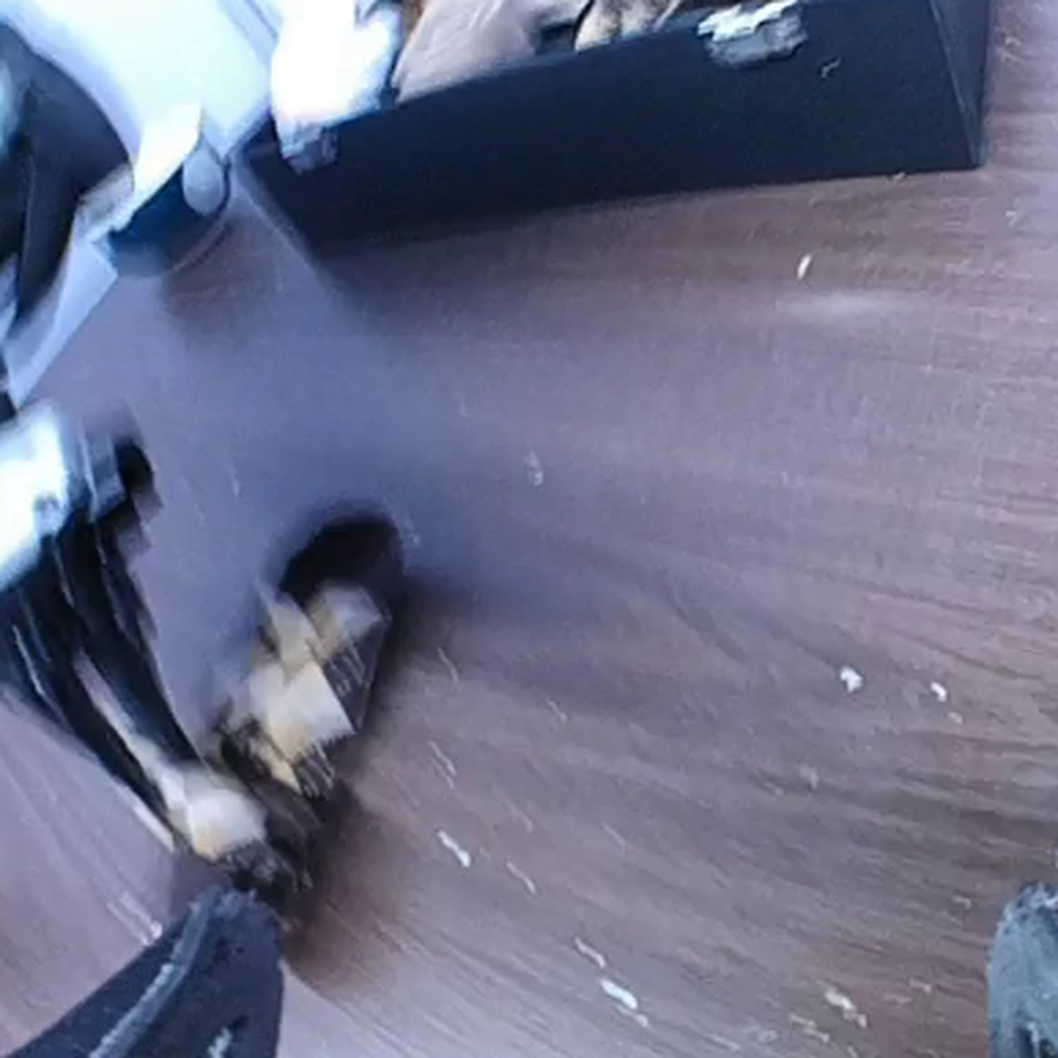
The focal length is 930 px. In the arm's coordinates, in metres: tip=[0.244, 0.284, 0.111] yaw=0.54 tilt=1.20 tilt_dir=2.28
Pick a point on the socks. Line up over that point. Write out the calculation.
Socks: pixel (286, 694)
Going straight down, the gripper lands at: (844, 1033)
Offset right in the image ≈ -0.152 m
Offset up in the image ≈ 0.108 m
Image right, in the arm's axes = (cos(yaw), sin(yaw)) = (cos(0.54), sin(0.54)) = (0.858, 0.514)
Image up, in the arm's axes = (-sin(yaw), cos(yaw)) = (-0.514, 0.858)
Move = offset right × image right + offset up × image up = -0.152 × (0.858, 0.514) + 0.108 × (-0.514, 0.858) = (-0.186, 0.015) m
Target = tip + move = (0.244, 0.284) + (-0.186, 0.015) = (0.058, 0.299) m
Distance to move = √((-0.186)² + 0.015²) = 0.187 m
Lined up already (within 0.02 m)? 0.187 ≥ 0.02, so no
